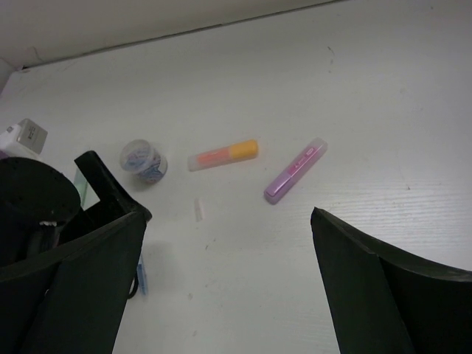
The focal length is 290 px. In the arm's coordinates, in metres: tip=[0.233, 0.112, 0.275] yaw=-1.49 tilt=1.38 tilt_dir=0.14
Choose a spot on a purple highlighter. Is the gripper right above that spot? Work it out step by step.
Purple highlighter: at (317, 147)
Where the gripper would land: (294, 286)
Error right in the picture ≈ 0.055 m
Error up in the picture ≈ 0.186 m
Picture right, in the arm's axes = (cos(yaw), sin(yaw)) = (cos(-1.49), sin(-1.49)) = (0.081, -0.997)
Picture up, in the arm's axes = (-sin(yaw), cos(yaw)) = (0.997, 0.081)
Move = error right * picture right + error up * picture up = 0.055 * (0.081, -0.997) + 0.186 * (0.997, 0.081) = (0.190, -0.040) m
Target = tip + move = (0.233, 0.112) + (0.190, -0.040) = (0.423, 0.072) m
Distance to move = sqrt(0.190^2 + (-0.040)^2) = 0.194 m
Lined up (within 0.02 m)? 0.194 >= 0.02, so no
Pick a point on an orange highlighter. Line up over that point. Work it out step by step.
Orange highlighter: at (245, 150)
Where the gripper would land: (294, 286)
Error right in the picture ≈ -0.052 m
Error up in the picture ≈ 0.198 m
Picture right, in the arm's axes = (cos(yaw), sin(yaw)) = (cos(-1.49), sin(-1.49)) = (0.081, -0.997)
Picture up, in the arm's axes = (-sin(yaw), cos(yaw)) = (0.997, 0.081)
Move = error right * picture right + error up * picture up = -0.052 * (0.081, -0.997) + 0.198 * (0.997, 0.081) = (0.193, 0.068) m
Target = tip + move = (0.233, 0.112) + (0.193, 0.068) = (0.426, 0.180) m
Distance to move = sqrt(0.193^2 + 0.068^2) = 0.205 m
Already lined up (within 0.02 m)? 0.205 >= 0.02, so no
